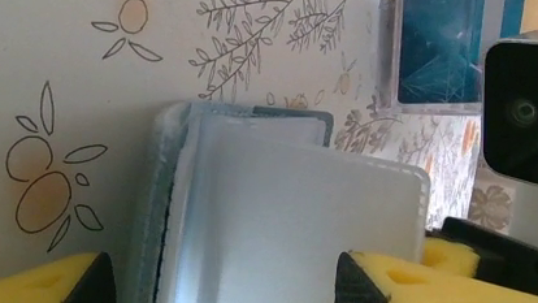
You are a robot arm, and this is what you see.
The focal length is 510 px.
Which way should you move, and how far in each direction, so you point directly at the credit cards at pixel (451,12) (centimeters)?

10.6 cm to the right and 0.1 cm up.

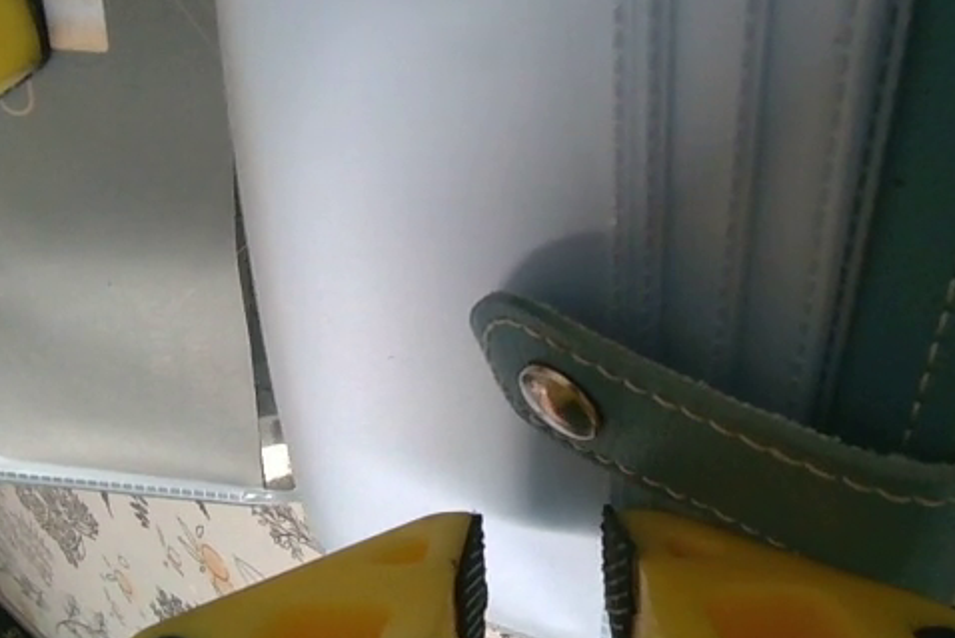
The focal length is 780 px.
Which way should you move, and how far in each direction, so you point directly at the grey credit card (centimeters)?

6.9 cm to the left and 2.0 cm up.

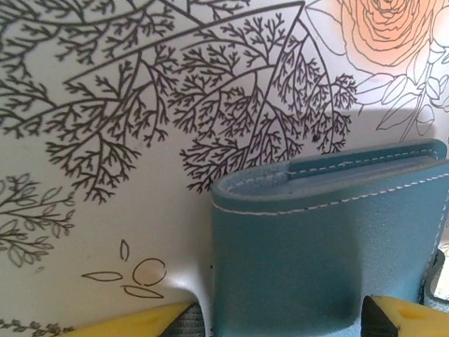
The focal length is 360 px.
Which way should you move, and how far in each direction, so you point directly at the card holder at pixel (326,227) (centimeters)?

1.0 cm to the right and 2.7 cm up.

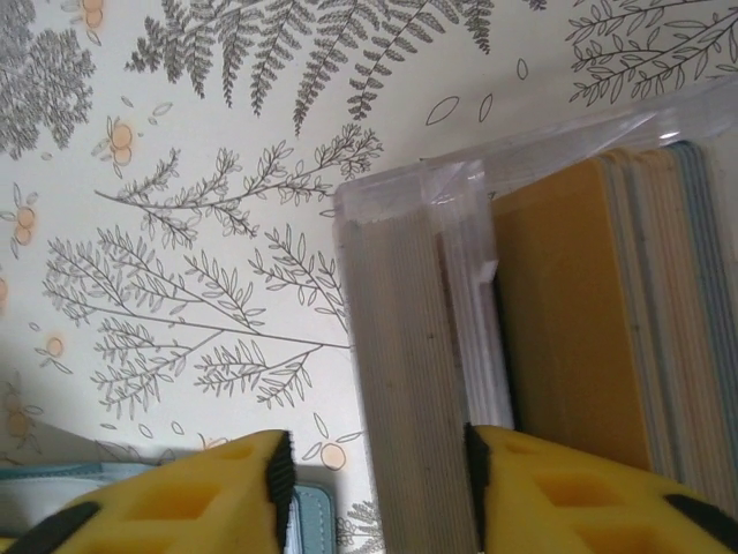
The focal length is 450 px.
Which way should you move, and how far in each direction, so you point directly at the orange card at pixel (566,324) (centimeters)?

3.4 cm to the right and 2.9 cm up.

